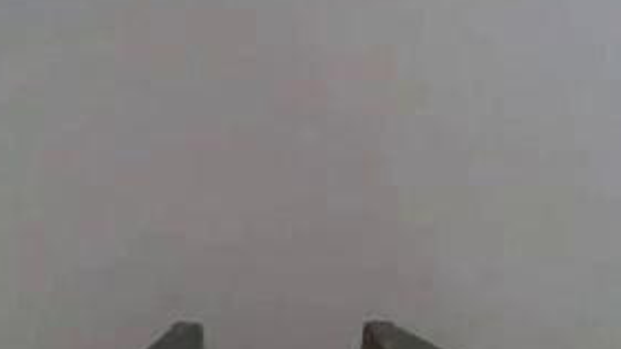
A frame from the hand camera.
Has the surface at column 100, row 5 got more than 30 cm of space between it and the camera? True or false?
False.
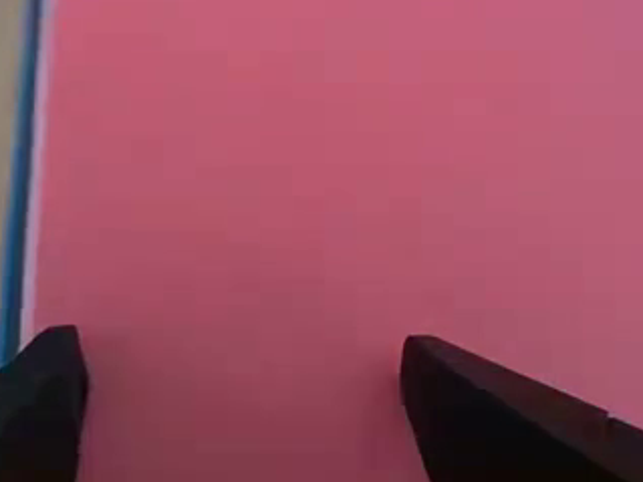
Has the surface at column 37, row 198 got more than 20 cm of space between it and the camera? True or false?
False.
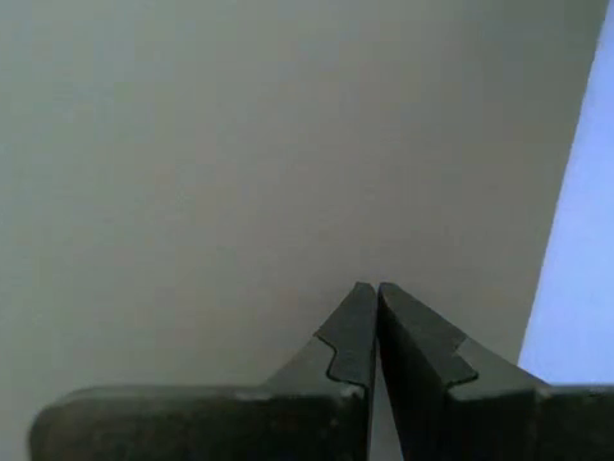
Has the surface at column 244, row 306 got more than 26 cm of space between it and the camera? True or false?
False.
